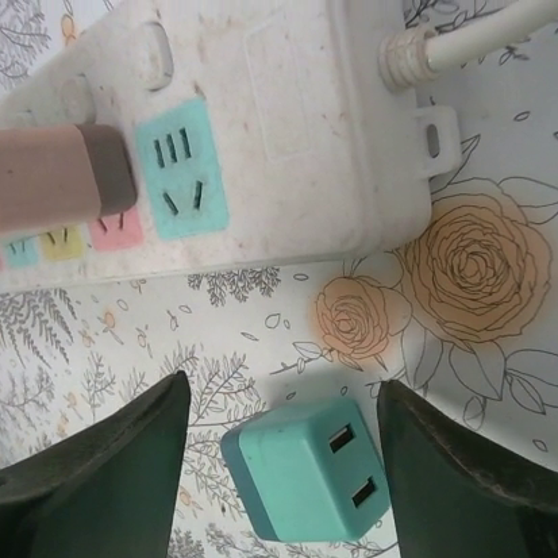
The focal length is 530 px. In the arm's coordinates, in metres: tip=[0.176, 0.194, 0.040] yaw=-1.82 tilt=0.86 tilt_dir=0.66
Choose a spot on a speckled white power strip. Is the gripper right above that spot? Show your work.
Speckled white power strip: pixel (287, 108)
Spot straight below the gripper: (344, 358)
Gap right in the image ≈ 0.004 m
Gap up in the image ≈ 0.073 m
Image right, in the arm's axes = (cos(yaw), sin(yaw)) = (cos(-1.82), sin(-1.82)) = (-0.247, -0.969)
Image up, in the arm's axes = (-sin(yaw), cos(yaw)) = (0.969, -0.247)
Move = gap right × image right + gap up × image up = 0.004 × (-0.247, -0.969) + 0.073 × (0.969, -0.247) = (0.070, -0.022) m
Goal = tip + move = (0.176, 0.194) + (0.070, -0.022) = (0.246, 0.172) m
Distance to move = √(0.070² + (-0.022)²) = 0.073 m
Lined up (within 0.02 m)? 0.073 ≥ 0.02, so no
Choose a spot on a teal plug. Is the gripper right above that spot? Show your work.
Teal plug: pixel (307, 473)
Spot straight below the gripper: (344, 358)
Gap right in the image ≈ 0.008 m, ignoring height (the point only appears left of the landing spot because of the viewpoint)
Gap up in the image ≈ -0.027 m
Image right, in the arm's axes = (cos(yaw), sin(yaw)) = (cos(-1.82), sin(-1.82)) = (-0.247, -0.969)
Image up, in the arm's axes = (-sin(yaw), cos(yaw)) = (0.969, -0.247)
Move = gap right × image right + gap up × image up = 0.008 × (-0.247, -0.969) + (-0.027) × (0.969, -0.247) = (-0.028, -0.001) m
Goal = tip + move = (0.176, 0.194) + (-0.028, -0.001) = (0.148, 0.193) m
Distance to move = √((-0.028)² + (-0.001)²) = 0.028 m
Lined up (within 0.02 m)? 0.028 ≥ 0.02, so no
